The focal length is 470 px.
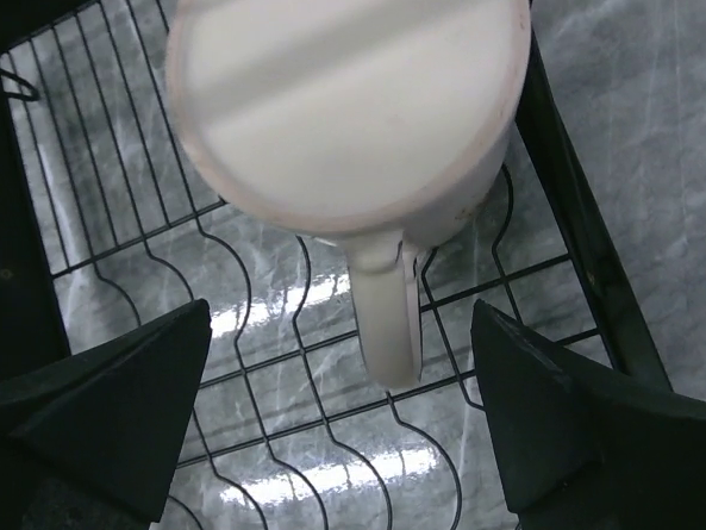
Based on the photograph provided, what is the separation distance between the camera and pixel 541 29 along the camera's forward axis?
241mm

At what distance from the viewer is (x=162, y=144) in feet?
0.947

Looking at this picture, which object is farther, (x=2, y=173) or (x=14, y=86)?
(x=14, y=86)

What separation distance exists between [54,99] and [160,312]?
0.165 meters

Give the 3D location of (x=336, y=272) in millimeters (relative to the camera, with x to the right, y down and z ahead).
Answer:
(-9, 4, 262)

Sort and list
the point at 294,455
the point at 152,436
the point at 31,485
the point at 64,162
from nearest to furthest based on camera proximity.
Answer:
the point at 31,485 → the point at 152,436 → the point at 294,455 → the point at 64,162

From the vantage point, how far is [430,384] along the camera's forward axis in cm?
24.8

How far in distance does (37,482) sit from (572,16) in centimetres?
28.3

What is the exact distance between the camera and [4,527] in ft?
0.226

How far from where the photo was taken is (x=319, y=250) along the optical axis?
264mm

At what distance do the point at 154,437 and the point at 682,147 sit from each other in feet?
0.841

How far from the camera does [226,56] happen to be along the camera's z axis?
131 millimetres

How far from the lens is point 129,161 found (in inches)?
11.59

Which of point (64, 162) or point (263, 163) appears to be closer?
point (263, 163)

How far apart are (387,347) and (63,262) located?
262mm

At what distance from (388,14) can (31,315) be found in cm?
24.1

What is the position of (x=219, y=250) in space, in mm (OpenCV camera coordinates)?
(-80, -9, 279)

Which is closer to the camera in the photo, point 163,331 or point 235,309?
point 163,331

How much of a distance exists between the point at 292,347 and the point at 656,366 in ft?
0.598

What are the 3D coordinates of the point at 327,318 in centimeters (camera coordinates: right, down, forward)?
(-1.4, 3.0, 26.2)

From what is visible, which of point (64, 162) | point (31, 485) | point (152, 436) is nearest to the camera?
point (31, 485)

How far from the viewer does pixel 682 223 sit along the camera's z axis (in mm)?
223

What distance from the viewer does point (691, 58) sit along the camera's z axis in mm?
224
